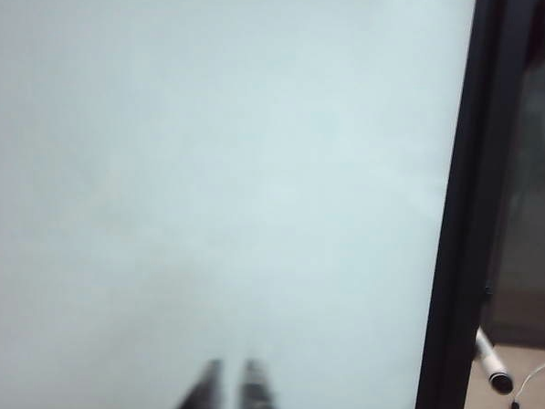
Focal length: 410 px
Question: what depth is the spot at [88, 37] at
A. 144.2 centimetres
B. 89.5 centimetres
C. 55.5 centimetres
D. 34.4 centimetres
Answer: D

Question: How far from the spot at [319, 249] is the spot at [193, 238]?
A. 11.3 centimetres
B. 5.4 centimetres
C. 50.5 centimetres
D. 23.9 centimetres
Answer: A

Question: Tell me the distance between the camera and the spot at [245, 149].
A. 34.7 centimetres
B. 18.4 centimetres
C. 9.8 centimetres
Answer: A

